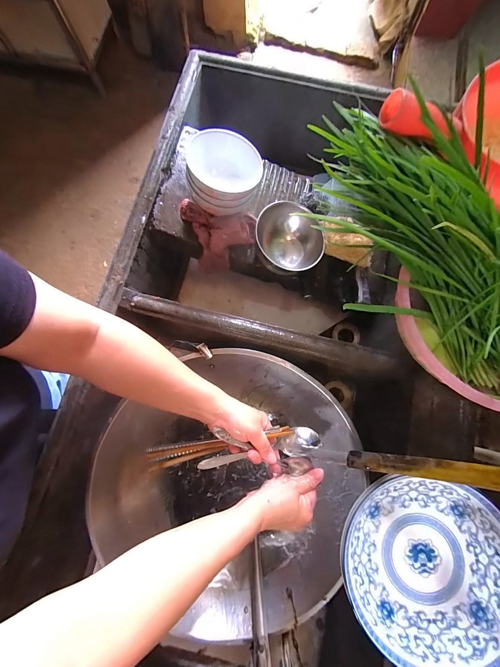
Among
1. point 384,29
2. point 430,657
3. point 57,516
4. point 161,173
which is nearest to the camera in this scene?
point 430,657

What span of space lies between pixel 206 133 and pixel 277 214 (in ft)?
0.507

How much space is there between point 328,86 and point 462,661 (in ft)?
2.745

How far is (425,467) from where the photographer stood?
11.04 inches

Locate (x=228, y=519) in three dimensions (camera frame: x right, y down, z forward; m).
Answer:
(-0.026, 0.232, 0.327)

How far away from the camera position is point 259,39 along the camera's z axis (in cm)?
157.4

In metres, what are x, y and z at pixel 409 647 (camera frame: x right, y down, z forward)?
(0.177, 0.348, 0.291)

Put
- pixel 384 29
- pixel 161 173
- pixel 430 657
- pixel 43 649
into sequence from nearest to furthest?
pixel 43 649
pixel 430 657
pixel 161 173
pixel 384 29

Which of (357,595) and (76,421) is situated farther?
(76,421)

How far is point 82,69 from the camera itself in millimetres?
1339

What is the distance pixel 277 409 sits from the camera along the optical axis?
480mm

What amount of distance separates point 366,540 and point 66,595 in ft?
1.083

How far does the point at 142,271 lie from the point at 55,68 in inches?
70.94

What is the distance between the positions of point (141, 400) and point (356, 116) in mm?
472

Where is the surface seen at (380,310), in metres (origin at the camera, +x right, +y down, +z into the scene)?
(0.153, -0.026, 0.306)

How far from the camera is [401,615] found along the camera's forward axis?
0.307 metres

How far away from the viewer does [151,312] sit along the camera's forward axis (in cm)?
41.1

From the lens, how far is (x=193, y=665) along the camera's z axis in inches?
17.53

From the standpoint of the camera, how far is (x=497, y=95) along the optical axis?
38.9 cm

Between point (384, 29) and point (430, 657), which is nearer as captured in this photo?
point (430, 657)

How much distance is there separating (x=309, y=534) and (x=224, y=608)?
0.559ft

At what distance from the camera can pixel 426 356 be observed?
31.8 cm

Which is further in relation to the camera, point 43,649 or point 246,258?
point 246,258
